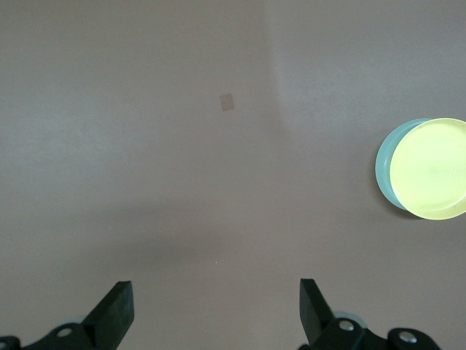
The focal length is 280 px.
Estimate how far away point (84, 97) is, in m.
0.544
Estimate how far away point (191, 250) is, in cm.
57.1
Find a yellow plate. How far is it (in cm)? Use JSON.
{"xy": [427, 167], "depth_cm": 53.3}
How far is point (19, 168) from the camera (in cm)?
56.3
